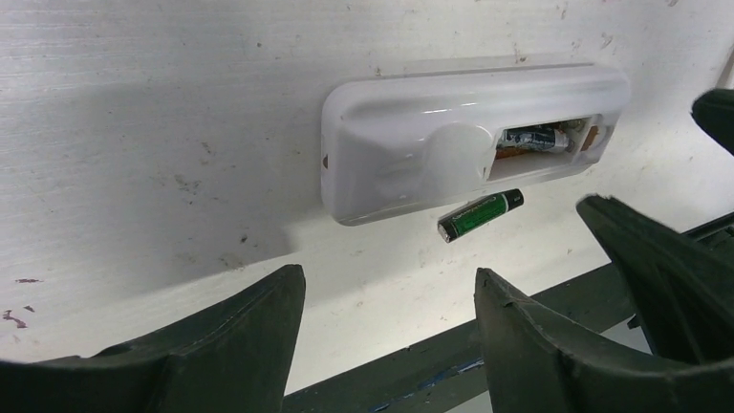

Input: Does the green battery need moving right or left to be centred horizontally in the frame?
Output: left
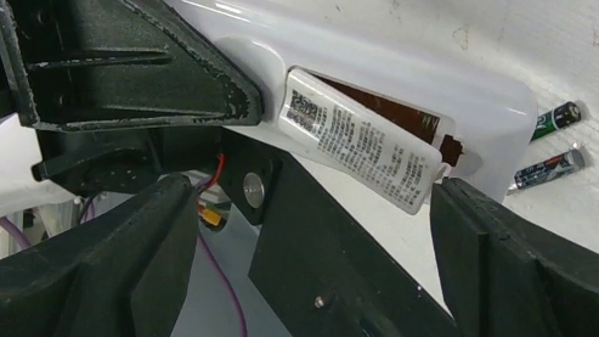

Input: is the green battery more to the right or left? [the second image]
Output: right
